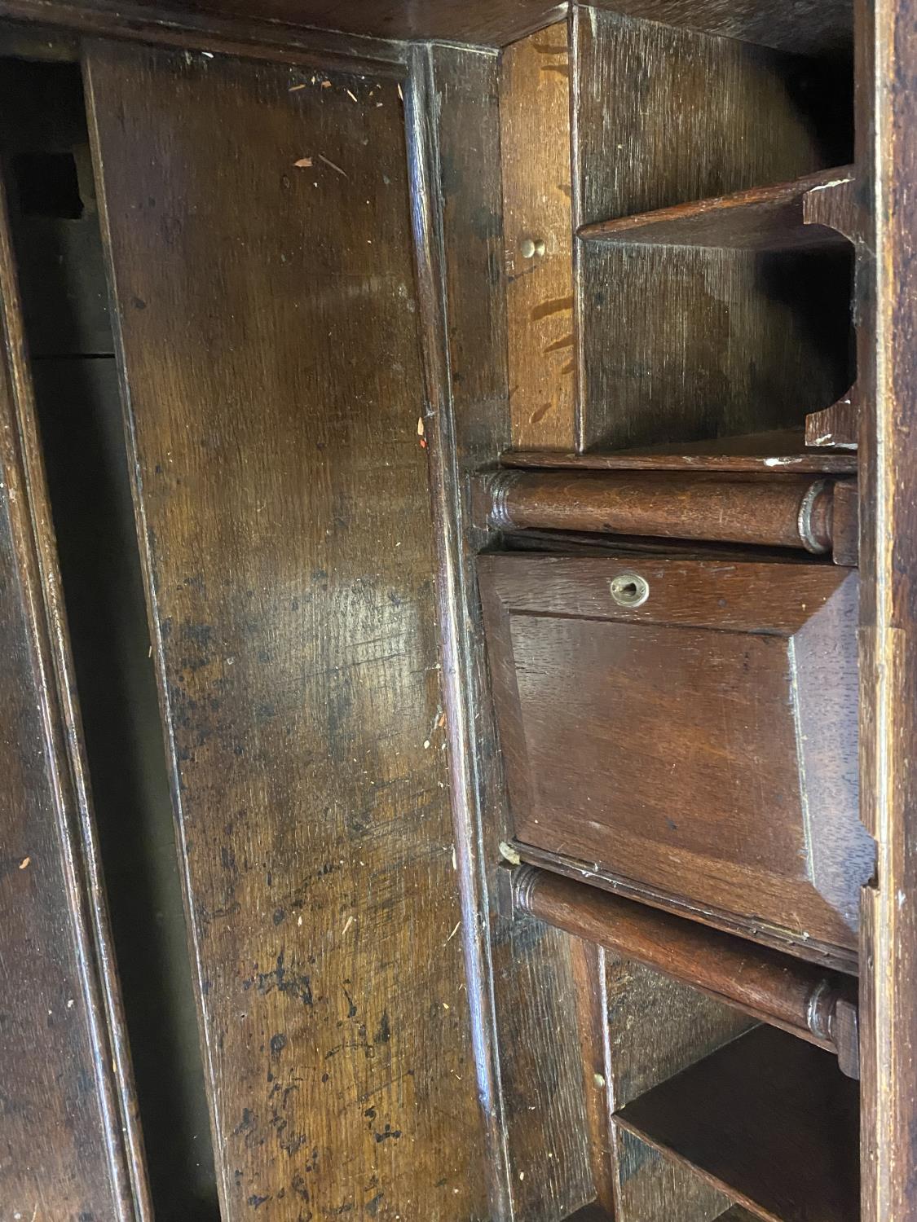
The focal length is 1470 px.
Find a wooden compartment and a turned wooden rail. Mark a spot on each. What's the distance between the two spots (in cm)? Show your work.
Wooden compartment: pixel (689, 733), depth ≈ 76.2 cm
Turned wooden rail: pixel (665, 506), depth ≈ 75.6 cm
Gap across the image ≈ 11.8 cm
Depth gap = 76.2 - 75.6 = 0.6 cm
Total distance = √(gap across the image² + depth gap²) = √(11.8² + 0.6²) = 11.8 cm
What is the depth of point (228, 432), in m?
0.77
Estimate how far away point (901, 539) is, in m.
0.65
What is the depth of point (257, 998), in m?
0.81
